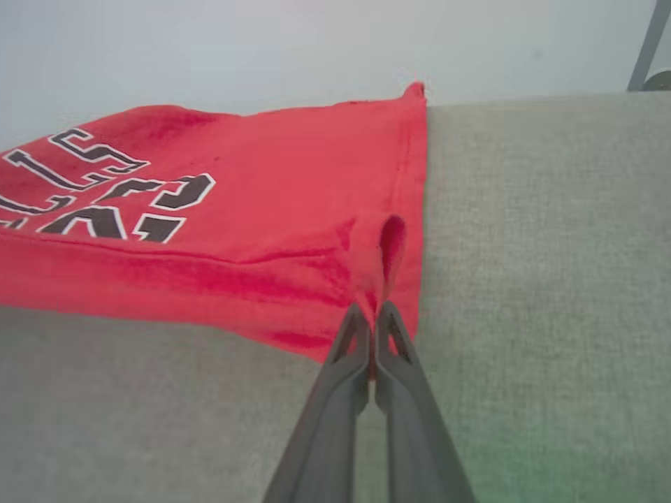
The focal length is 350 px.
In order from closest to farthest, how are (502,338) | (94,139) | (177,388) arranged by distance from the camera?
(502,338), (177,388), (94,139)

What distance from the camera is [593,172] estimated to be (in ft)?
0.622

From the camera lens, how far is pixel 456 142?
0.765 ft

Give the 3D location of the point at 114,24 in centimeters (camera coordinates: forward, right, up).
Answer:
(42.3, -26.4, 27.2)

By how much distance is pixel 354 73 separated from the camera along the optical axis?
408 mm

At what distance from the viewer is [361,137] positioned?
260mm

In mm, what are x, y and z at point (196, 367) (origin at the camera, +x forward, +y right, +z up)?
(170, -66, -55)

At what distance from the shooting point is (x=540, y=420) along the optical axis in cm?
12.1

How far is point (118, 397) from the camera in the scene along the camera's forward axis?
0.172 metres

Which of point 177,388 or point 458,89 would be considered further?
point 458,89

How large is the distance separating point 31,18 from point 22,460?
52.5cm

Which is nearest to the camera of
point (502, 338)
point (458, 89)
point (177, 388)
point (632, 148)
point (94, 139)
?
point (502, 338)

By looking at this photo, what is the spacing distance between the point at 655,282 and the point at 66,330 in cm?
30.7

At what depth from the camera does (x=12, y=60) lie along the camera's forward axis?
0.494 meters

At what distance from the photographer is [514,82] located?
1.220ft

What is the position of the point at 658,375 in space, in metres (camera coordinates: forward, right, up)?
(0.120, 0.126, -0.049)

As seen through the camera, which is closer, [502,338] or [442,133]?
[502,338]

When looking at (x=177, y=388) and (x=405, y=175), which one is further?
(x=405, y=175)

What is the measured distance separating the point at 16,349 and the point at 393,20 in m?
0.413

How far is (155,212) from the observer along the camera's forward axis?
235 millimetres

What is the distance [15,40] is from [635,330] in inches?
28.25

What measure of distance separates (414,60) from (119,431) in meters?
0.414

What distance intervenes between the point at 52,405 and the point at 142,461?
66 millimetres
